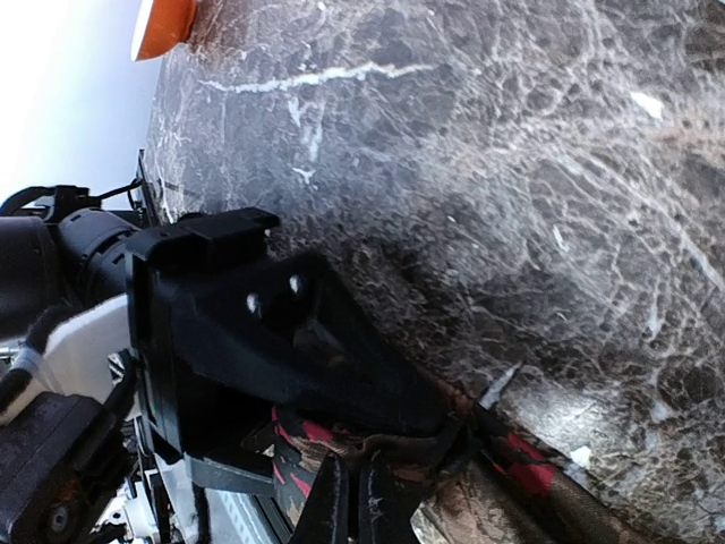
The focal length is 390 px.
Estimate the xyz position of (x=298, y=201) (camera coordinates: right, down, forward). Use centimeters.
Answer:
(-2.5, -3.4, 18.0)

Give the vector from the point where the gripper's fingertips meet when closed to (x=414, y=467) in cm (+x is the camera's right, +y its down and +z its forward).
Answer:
(1.7, 0.2, 0.3)

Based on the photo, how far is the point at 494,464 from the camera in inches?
4.03

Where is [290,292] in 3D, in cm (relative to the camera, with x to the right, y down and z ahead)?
(-2.1, 0.7, 13.0)

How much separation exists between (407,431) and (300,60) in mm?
173

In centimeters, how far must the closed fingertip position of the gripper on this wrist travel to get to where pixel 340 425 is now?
1.3

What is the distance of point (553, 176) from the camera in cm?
8.7

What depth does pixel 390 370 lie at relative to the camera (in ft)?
0.376

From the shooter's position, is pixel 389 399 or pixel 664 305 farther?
pixel 389 399

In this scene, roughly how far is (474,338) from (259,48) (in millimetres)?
213

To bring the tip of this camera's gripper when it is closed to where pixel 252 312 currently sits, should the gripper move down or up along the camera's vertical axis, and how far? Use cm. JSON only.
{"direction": "up", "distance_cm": 4.0}

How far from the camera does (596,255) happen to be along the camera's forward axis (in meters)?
0.080

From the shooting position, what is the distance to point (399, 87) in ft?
0.414

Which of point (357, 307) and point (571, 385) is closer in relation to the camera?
point (571, 385)

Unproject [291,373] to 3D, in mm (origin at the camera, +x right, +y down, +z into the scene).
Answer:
(-16, 26, 98)

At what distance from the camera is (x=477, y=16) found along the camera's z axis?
0.098 metres

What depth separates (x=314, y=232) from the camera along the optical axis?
0.557 feet

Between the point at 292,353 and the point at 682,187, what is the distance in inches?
4.12

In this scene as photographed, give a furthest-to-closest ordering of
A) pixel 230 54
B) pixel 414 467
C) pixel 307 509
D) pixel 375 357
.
pixel 230 54, pixel 375 357, pixel 414 467, pixel 307 509

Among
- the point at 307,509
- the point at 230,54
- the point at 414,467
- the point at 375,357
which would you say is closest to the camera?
the point at 307,509

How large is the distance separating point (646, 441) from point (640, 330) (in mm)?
27

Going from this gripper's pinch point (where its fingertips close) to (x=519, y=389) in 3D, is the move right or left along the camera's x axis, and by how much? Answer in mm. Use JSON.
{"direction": "right", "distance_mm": 46}

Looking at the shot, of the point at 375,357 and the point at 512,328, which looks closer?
the point at 512,328

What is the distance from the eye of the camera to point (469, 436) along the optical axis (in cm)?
10.5

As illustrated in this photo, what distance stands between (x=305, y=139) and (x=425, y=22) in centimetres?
8.0

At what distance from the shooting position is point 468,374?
0.110 meters

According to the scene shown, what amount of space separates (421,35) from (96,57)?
0.604 m
